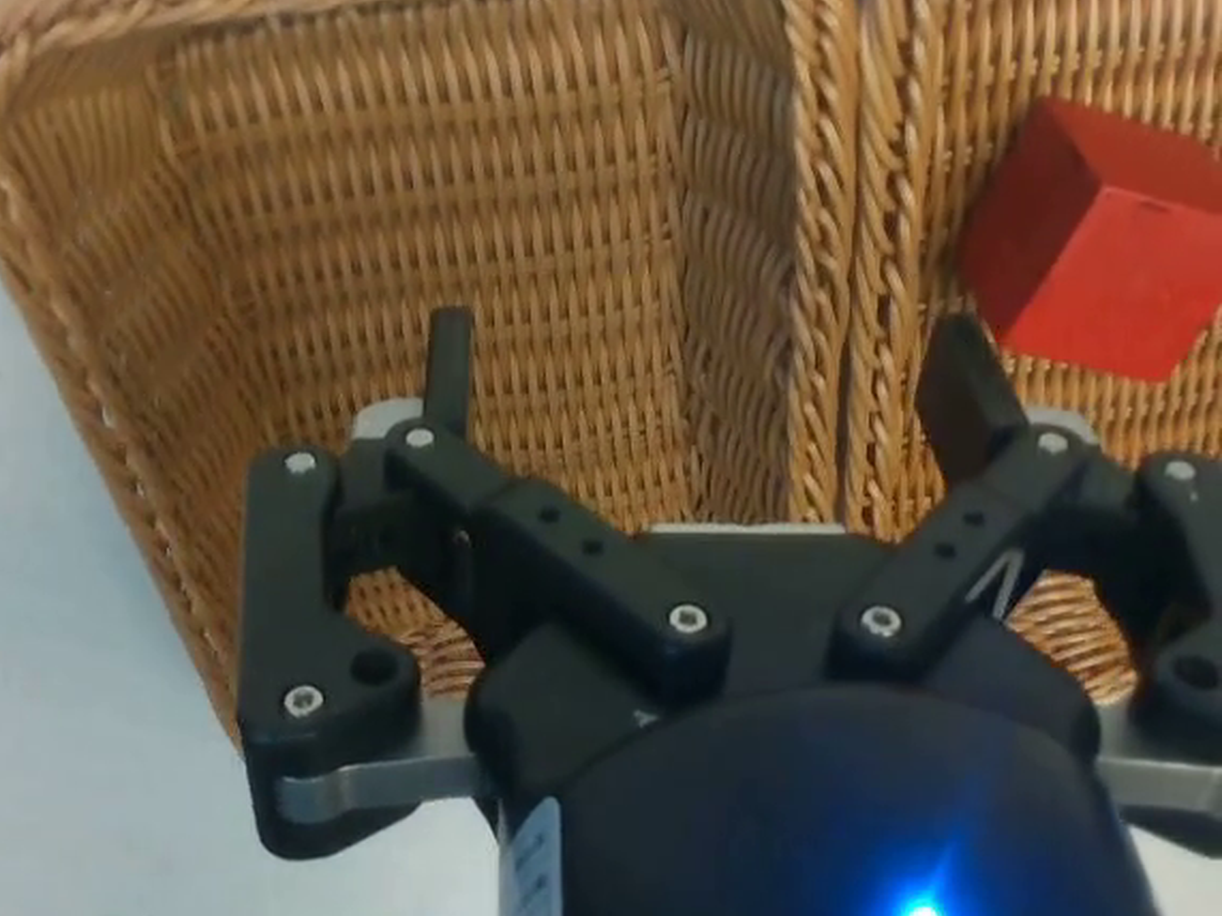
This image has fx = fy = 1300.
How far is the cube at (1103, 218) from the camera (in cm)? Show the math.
Actual span: about 6.5 cm
Edge pixels: (1067, 362), (1128, 119)
Span in the image = sqrt((1128 - 1067)^2 + (362 - 119)^2) = 251 px
Depth = focal length * actual span / span in the image = 1300 * 6.5 / 251 = 33.7 cm
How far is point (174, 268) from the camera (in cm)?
35.1
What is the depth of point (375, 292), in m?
0.377
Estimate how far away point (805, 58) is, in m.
0.284
